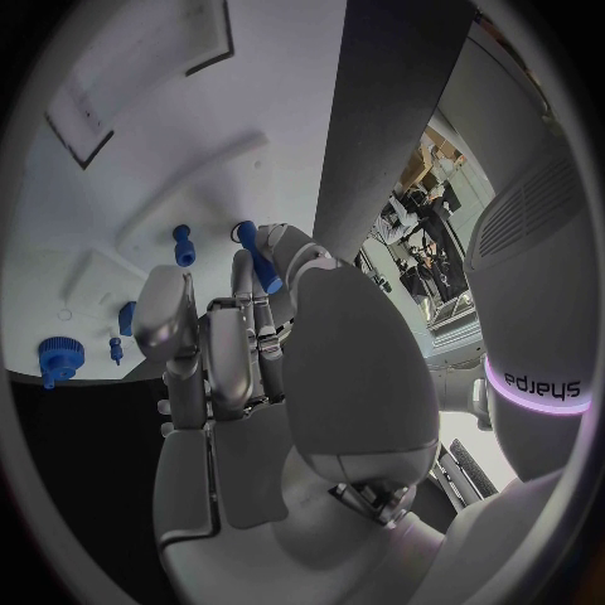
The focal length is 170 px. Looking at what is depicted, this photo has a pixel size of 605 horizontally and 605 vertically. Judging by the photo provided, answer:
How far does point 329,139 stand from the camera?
113mm

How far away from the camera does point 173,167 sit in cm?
6.5

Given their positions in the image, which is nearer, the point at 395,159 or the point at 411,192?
the point at 395,159

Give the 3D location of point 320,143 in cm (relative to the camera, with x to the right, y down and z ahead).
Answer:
(1.7, -9.7, 10.7)

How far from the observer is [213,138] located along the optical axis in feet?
0.22

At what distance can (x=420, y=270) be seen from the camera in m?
2.30

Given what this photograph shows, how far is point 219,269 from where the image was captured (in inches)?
6.17

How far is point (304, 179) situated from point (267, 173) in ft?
0.14

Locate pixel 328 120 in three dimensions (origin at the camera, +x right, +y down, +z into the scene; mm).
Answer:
(21, -102, 92)

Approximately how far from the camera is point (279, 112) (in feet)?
0.24

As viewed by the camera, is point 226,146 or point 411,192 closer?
point 226,146

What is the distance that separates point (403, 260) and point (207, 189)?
304.3 cm

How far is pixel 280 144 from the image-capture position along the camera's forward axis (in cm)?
9.3

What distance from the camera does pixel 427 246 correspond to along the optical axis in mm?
2076

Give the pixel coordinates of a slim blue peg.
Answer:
(261, 261)

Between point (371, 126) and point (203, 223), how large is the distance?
160 mm

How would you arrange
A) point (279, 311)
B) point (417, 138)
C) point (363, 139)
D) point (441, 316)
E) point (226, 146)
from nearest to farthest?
point (226, 146) → point (363, 139) → point (417, 138) → point (279, 311) → point (441, 316)

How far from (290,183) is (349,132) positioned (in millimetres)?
65
